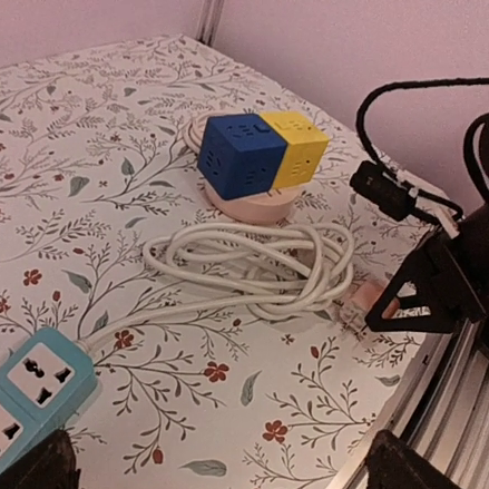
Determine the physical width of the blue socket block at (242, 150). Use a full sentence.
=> The width across the blue socket block at (242, 150) works out to 77 millimeters.
